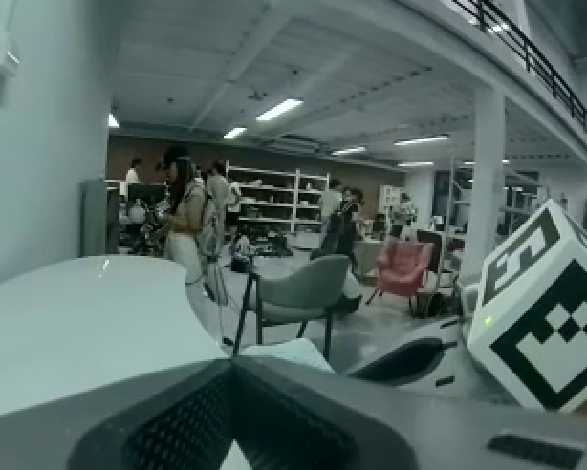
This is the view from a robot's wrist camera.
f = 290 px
The point at (410, 107) is how far from the camera in m? Use a full sentence.
From the lens, the point at (410, 107) is about 4.22 meters away.
Which is closer: the point at (431, 245), the point at (54, 98)? Use a full sentence.
From the camera's viewpoint, the closer of the point at (431, 245) and the point at (54, 98) is the point at (54, 98).
What's the length of the vector from the point at (54, 98) to the point at (217, 115) in m? Use a full sentence.
The Euclidean distance from the point at (54, 98) to the point at (217, 115) measures 3.61 meters.
Is it the case that the point at (217, 115) lies farther from the camera than the point at (148, 27)?
Yes.
What depth would a depth sensor at the camera report for the point at (431, 304) in m? Use a full sentence.
Looking through the camera, the point at (431, 304) is about 3.17 meters away.
Please tell me the depth of the point at (4, 65) as seen from the camera. Use m. Use a full sentence.
From where the picture was taken, the point at (4, 65) is about 0.38 meters away.
